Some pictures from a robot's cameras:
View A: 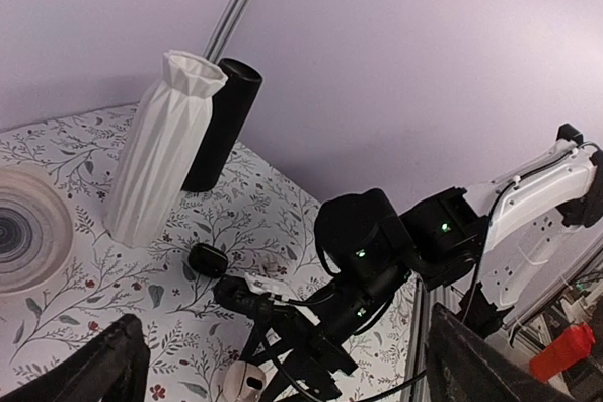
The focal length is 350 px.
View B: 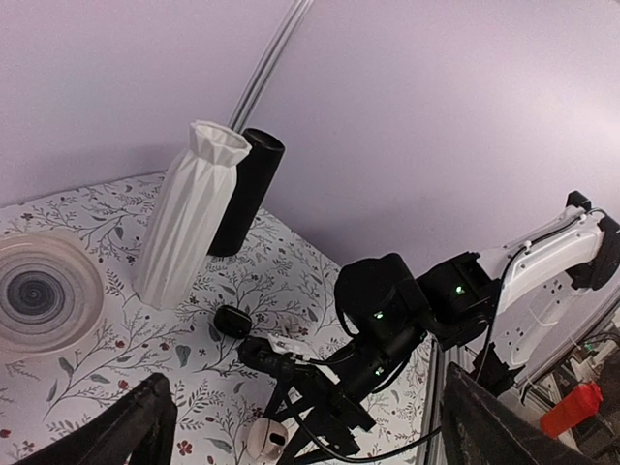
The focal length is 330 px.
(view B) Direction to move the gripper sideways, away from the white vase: right.
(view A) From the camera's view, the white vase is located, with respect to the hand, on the left.
